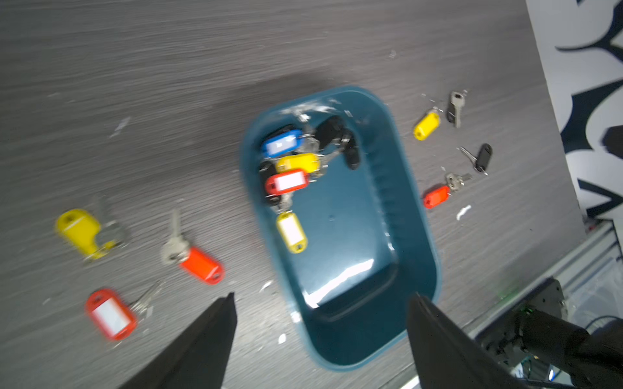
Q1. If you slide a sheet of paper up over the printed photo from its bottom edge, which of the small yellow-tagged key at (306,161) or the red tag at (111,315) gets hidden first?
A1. the red tag

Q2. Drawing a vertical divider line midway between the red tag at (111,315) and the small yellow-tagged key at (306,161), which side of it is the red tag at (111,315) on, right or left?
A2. left

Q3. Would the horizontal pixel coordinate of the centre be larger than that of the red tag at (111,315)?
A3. yes

